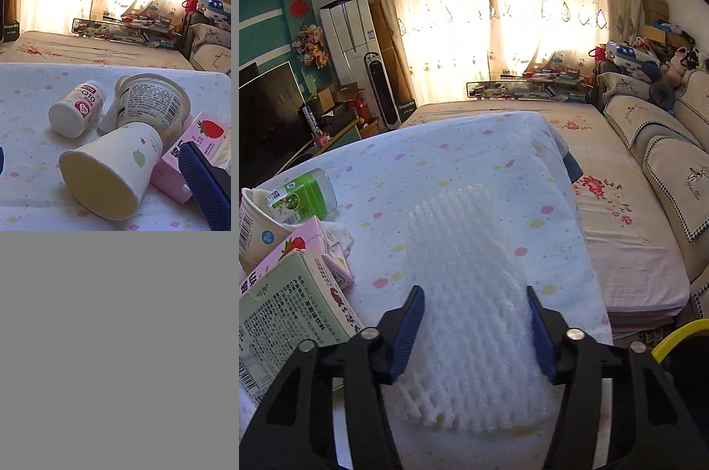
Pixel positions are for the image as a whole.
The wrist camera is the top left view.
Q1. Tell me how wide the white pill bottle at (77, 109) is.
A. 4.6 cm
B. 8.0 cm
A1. A

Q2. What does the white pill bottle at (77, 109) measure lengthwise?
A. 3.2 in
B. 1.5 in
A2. A

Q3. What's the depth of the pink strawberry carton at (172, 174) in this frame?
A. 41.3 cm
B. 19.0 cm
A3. B

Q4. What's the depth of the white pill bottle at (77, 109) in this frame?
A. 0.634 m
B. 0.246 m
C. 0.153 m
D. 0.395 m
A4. B

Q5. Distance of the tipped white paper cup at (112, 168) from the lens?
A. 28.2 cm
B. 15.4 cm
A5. B

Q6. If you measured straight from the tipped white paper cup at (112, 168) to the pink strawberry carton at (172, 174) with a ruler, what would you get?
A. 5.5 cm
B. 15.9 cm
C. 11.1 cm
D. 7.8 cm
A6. D

